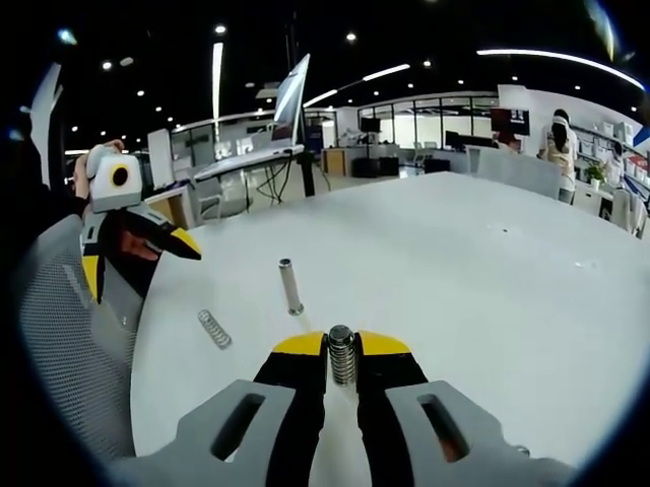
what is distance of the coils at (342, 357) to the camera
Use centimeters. Looks like 11.5 centimeters.
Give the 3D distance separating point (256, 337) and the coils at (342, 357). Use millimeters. They're about 99 millimeters apart.
